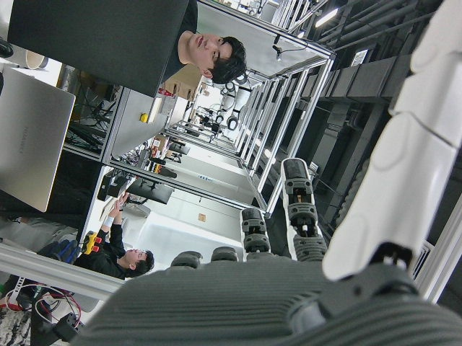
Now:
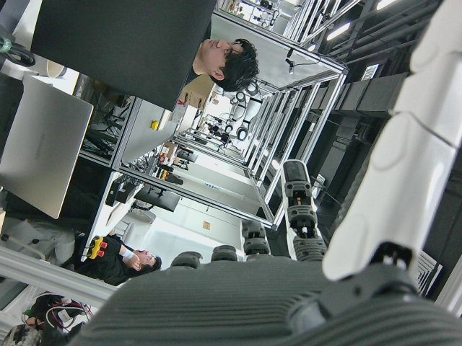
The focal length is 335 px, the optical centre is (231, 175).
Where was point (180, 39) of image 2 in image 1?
[159, 23]
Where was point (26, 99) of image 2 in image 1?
[7, 92]
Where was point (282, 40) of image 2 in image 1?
[270, 27]
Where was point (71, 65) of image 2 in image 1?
[50, 55]
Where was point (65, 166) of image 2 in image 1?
[50, 158]
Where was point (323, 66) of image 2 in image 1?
[311, 52]
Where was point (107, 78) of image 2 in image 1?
[87, 66]
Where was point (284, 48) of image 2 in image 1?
[271, 35]
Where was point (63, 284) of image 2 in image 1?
[50, 274]
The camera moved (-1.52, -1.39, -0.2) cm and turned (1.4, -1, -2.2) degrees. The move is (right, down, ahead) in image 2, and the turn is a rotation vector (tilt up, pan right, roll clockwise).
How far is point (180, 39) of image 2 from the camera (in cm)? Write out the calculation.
In image 1: (159, 23)
Lens distortion: small
Without the rotation = (159, 23) rotated by (-1.4, 1, 2.2) degrees = (171, 31)
Disparity in x = 171 - 180 = -9 px, too small to triangulate
Depth by eye ≈ 63.2 cm
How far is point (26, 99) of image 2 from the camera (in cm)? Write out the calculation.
In image 1: (7, 92)
Lens distortion: small
Without the rotation = (7, 92) rotated by (-1.4, 1, 2.2) degrees = (20, 93)
Disparity in x = 20 - 26 = -6 px, too small to triangulate
Depth by eye ≈ 84.9 cm
